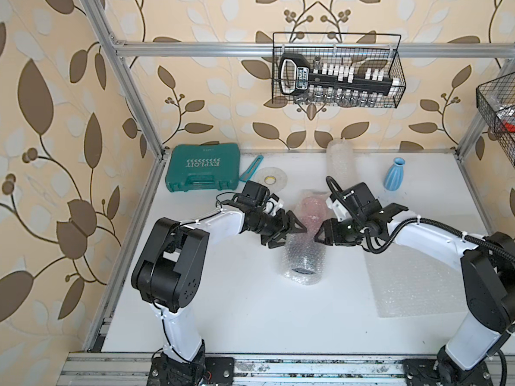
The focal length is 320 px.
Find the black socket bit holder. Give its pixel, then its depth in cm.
(297, 75), 85.8 cm
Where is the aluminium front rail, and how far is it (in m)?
(76, 374), 0.771 m
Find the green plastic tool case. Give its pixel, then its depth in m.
(216, 165), 1.119 m
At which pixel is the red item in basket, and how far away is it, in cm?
(513, 129), 82.9 cm
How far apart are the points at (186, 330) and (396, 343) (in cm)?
54.3
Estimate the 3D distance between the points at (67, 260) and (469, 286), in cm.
87.5
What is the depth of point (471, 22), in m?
0.886
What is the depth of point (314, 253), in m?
0.848
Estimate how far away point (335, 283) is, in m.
0.899
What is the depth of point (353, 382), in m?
0.745
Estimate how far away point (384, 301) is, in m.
0.865
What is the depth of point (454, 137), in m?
1.217
